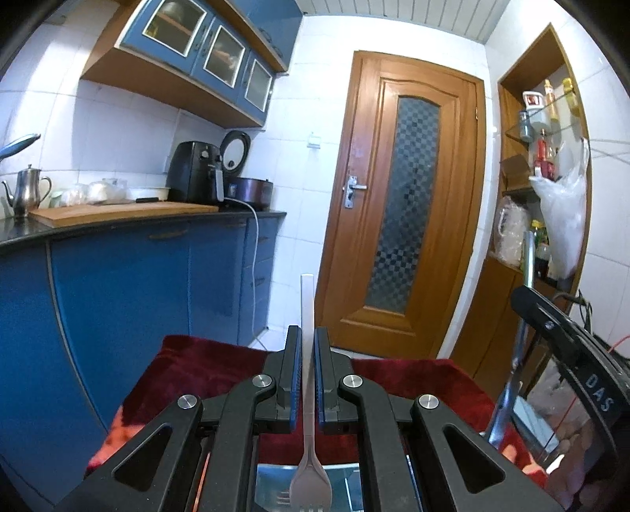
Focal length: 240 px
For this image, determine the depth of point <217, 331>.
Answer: around 997 millimeters
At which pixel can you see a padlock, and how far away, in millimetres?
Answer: I'd need a view that shows the padlock, and this one doesn't.
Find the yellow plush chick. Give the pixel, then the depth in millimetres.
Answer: There isn't a yellow plush chick in this view.
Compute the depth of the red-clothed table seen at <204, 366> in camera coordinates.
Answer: around 332 millimeters
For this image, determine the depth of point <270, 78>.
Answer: around 1165 millimeters
